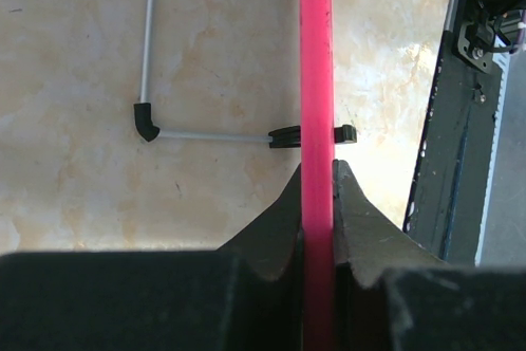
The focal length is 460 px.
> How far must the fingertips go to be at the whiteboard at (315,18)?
6.7 cm
